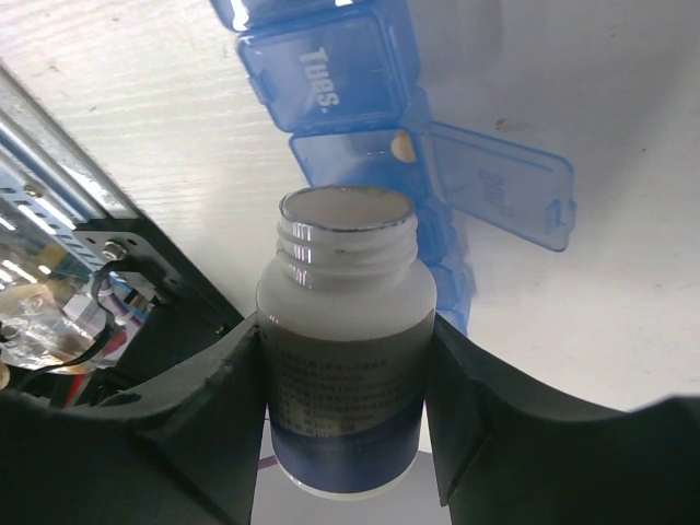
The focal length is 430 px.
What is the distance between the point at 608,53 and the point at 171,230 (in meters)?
0.215

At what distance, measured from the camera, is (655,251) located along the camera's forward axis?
0.465 ft

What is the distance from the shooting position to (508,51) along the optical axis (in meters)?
0.106

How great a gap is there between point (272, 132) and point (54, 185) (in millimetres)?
169

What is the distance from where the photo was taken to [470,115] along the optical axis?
0.406 feet

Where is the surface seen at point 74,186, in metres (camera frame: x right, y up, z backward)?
(-0.156, 0.045, -0.238)

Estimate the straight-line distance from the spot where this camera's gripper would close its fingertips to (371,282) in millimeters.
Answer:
50

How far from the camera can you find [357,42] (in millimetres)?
94

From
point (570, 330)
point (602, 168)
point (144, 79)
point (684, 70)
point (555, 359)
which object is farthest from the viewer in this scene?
point (555, 359)

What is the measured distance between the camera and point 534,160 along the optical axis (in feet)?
0.292

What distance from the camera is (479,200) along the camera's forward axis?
11.2 cm

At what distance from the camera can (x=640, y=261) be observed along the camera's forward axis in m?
0.148

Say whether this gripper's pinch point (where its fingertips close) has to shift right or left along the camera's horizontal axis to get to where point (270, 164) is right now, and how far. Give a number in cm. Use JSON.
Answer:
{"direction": "left", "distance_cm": 3.1}

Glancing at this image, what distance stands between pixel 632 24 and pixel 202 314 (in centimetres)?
27.9

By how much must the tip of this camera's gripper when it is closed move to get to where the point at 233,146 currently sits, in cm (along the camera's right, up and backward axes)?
(-4.5, 6.4, -1.7)

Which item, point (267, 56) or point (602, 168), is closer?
point (267, 56)

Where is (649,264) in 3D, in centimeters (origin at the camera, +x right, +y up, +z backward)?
(10.4, 0.1, -14.7)

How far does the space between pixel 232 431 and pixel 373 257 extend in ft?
0.163

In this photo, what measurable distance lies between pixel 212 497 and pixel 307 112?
0.303 feet

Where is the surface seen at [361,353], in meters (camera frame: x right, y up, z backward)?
(0.002, -0.021, -0.102)

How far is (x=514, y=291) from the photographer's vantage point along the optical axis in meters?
0.184

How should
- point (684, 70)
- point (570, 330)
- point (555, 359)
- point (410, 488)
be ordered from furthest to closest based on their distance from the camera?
1. point (410, 488)
2. point (555, 359)
3. point (570, 330)
4. point (684, 70)

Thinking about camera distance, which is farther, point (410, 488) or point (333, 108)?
point (410, 488)

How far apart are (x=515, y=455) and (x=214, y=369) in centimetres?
6.0

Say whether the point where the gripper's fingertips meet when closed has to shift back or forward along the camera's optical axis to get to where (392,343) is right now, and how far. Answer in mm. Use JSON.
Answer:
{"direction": "back", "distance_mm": 46}

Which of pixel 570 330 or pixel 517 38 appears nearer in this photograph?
pixel 517 38

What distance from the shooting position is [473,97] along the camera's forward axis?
119 millimetres
